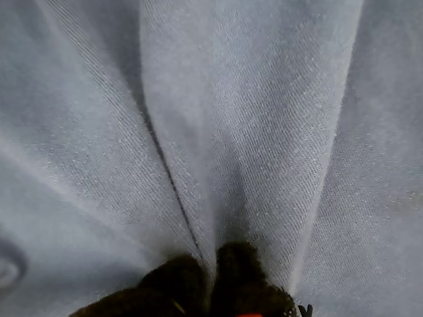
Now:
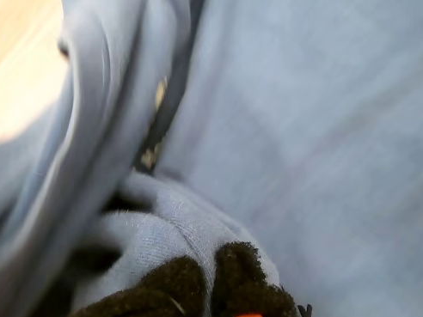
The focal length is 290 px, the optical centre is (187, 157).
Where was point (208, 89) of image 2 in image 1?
out of view
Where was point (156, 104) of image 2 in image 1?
out of view
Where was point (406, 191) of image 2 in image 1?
out of view
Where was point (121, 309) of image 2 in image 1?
on the gripper
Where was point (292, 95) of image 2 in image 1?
out of view
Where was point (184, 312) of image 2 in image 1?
on the gripper
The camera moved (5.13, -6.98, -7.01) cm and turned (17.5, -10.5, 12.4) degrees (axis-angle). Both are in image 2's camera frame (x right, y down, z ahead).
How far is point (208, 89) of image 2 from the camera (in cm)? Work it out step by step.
Match in image 1: out of view, so can't triangulate
Depth by eye ≈ 17.5 cm
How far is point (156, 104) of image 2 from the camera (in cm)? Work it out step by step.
Match in image 1: out of view, so can't triangulate
Depth by eye ≈ 17.0 cm
